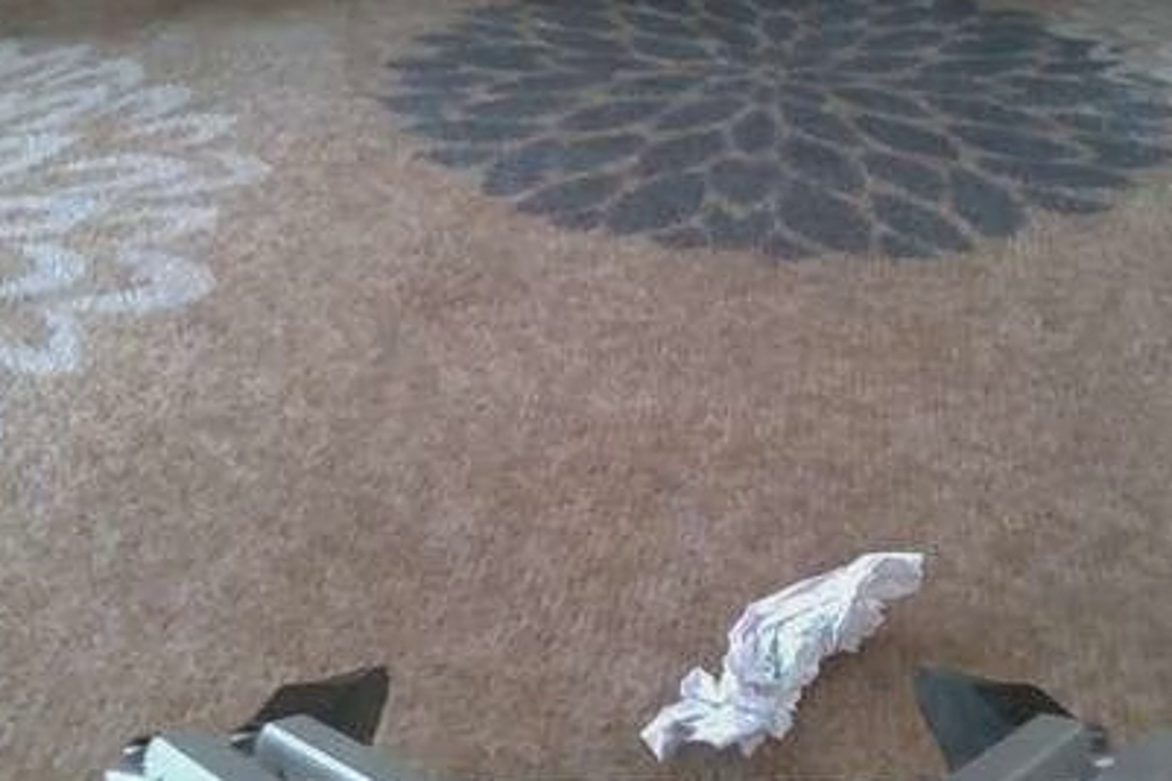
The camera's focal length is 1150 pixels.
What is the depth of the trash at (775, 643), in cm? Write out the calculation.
Real size ≈ 2.1 cm
Endpoints: (743, 614), (814, 679)
Apparent size = √((814 − 743)² + (679 − 614)²) = 96 px
Distance from the camera = focal length × real size / apparent size = 1150 × 2.1 / 96 = 25.2 cm
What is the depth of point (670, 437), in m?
0.34
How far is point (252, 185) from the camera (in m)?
0.47
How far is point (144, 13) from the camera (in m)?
0.65
